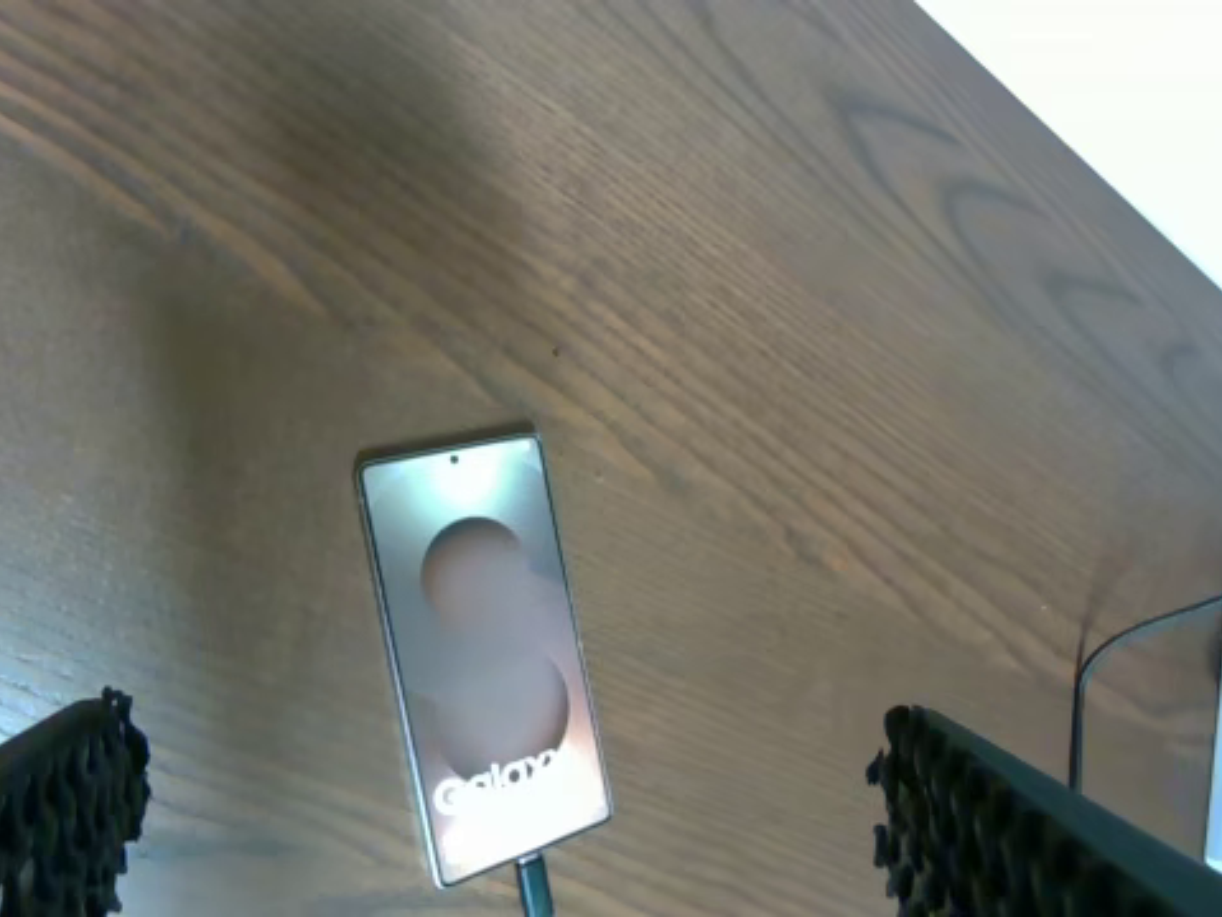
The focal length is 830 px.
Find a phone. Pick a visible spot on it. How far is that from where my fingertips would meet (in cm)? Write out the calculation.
Where the fingertips would meet: at (520, 752), depth ≈ 9.5 cm
Phone: at (484, 653), depth ≈ 32.2 cm
Forward = object depth − fingertip depth = 32.2 − 9.5 = 22.7 cm
Right of the fingertips ≈ -1.6 cm
Down from the fingertips ≈ 4.2 cm
Distance = √(forward² + right² + down²) = √(22.7² + (-1.6)² + 4.2²) = 23.1 cm
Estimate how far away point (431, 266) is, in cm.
34.1
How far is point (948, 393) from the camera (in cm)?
47.6
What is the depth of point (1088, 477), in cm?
53.1
